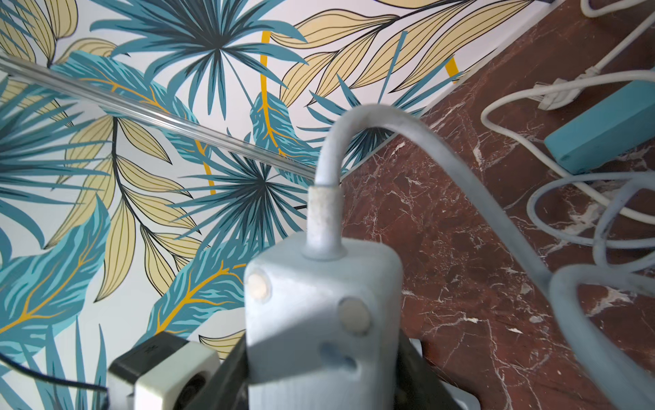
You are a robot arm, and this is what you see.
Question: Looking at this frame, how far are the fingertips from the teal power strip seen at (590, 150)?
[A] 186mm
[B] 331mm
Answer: [B] 331mm

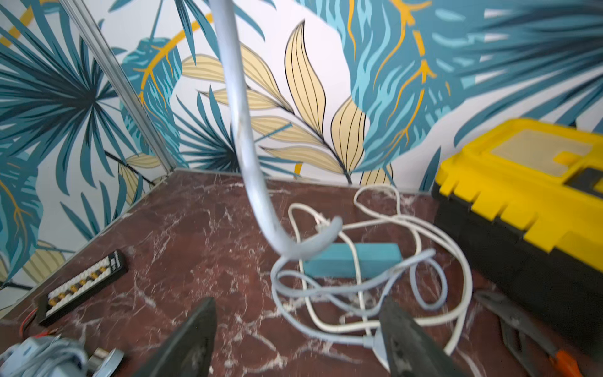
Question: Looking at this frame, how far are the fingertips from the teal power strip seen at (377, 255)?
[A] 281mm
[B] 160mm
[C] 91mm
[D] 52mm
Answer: [A] 281mm

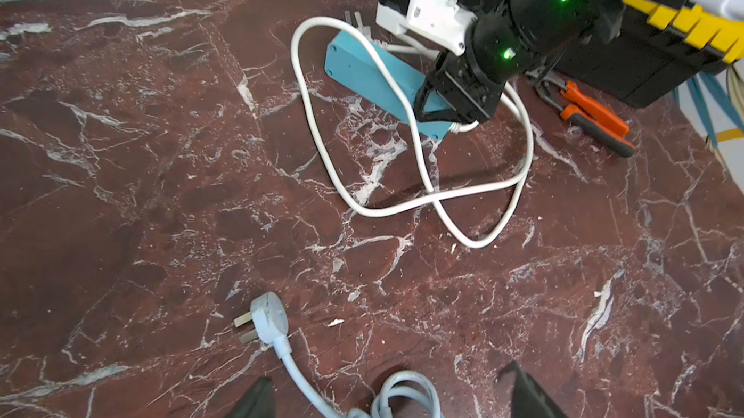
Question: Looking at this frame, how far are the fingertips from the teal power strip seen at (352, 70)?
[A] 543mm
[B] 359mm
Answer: [B] 359mm

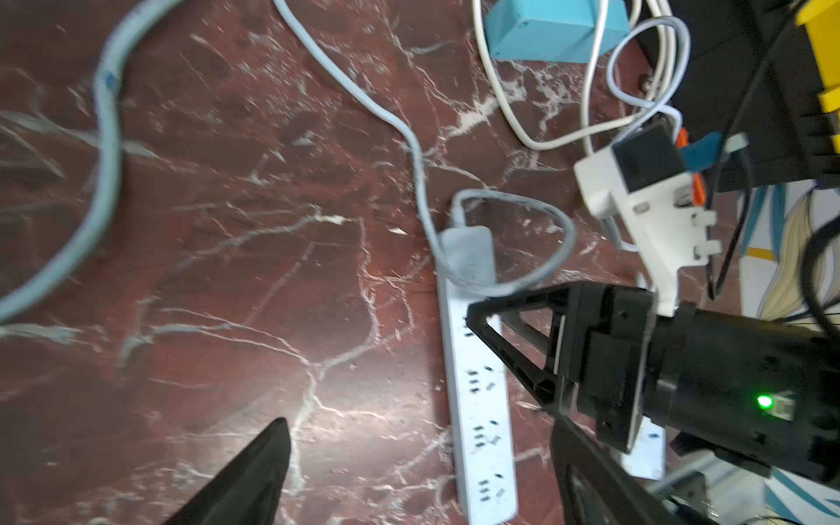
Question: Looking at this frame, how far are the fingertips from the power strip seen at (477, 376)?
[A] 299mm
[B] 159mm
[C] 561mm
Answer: [B] 159mm

